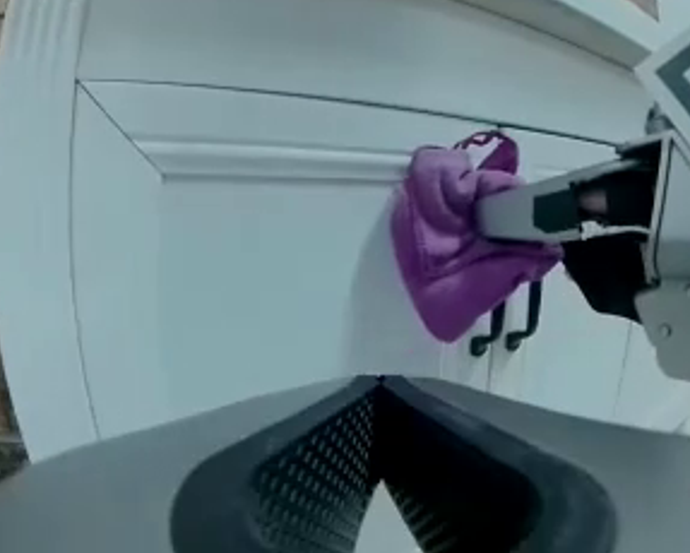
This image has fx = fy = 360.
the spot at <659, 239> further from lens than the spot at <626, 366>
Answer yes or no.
no
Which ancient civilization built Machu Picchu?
The Inca
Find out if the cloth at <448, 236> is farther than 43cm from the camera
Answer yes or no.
no
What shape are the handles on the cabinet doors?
They are slim bars that curve in toward the door at their ends.
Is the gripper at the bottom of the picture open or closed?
It looks closed, with its fingertips meeting at the front.
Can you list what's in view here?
White cabinet doors, black handles, a purple cloth, a robot arm and gripper fingers
